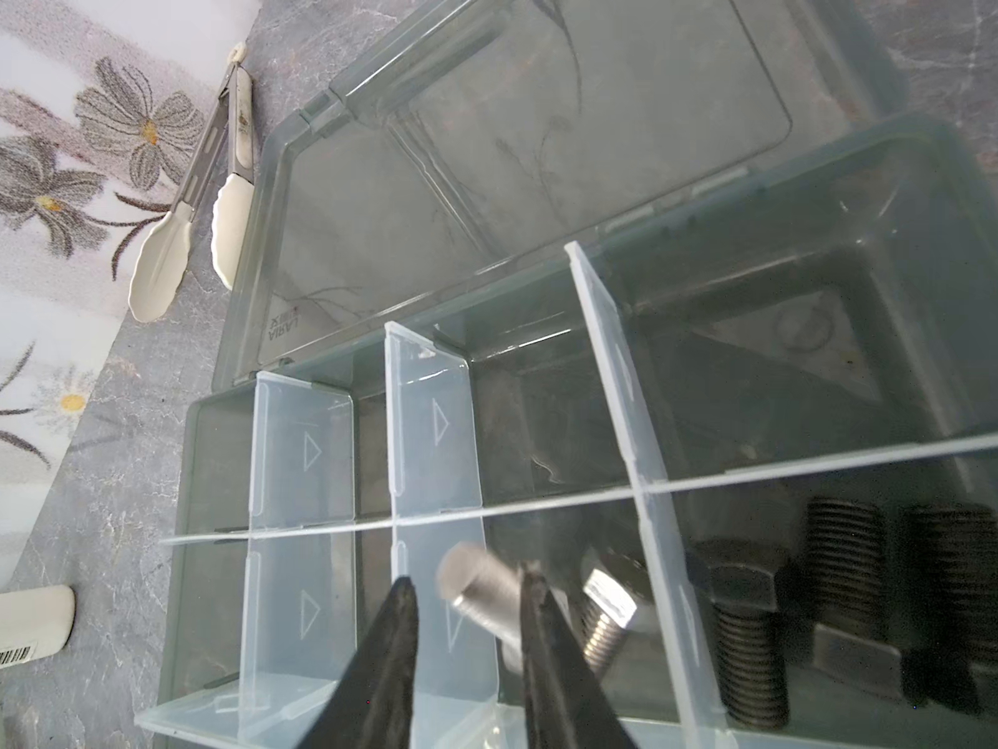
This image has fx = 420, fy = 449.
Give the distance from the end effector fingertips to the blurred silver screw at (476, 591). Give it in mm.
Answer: 16 millimetres.
